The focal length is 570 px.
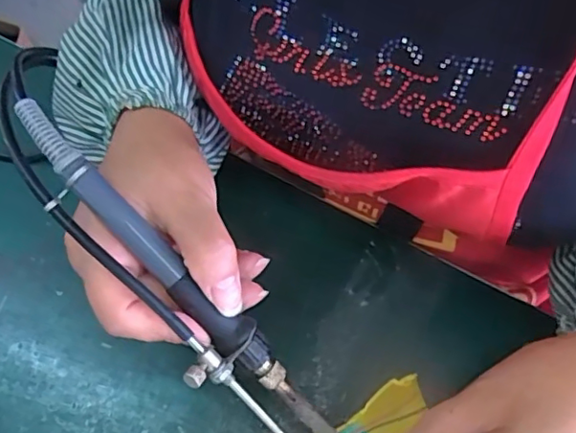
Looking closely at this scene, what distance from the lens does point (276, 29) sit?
0.844ft

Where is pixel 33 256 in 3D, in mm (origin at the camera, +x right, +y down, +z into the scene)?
(-157, 25, 353)

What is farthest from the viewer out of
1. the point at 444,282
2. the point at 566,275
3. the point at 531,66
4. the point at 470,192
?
the point at 444,282

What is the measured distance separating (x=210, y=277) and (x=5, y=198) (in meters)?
0.206

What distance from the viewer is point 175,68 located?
29.9 cm

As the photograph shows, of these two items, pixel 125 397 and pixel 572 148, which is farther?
pixel 125 397

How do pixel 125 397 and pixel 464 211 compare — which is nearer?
pixel 464 211

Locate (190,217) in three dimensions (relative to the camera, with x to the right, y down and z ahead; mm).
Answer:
(-41, 1, 243)

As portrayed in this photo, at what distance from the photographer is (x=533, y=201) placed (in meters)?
0.246

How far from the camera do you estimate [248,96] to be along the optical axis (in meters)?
0.292

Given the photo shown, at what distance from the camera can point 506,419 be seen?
23.1cm

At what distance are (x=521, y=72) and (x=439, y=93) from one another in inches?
1.31

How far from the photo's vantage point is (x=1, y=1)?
145.7 centimetres

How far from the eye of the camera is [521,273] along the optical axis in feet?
1.226

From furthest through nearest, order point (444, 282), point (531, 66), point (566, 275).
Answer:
point (444, 282), point (566, 275), point (531, 66)

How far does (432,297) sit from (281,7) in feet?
0.623

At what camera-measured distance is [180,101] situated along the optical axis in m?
0.295

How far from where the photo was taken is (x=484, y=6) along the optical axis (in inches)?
8.20

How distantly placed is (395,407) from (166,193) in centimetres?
15.8

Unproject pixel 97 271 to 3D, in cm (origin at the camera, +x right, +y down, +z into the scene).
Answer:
(-7.8, 2.3, 23.3)

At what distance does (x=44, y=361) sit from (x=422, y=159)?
0.236 meters

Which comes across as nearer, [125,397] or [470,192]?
[470,192]

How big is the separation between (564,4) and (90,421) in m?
0.296
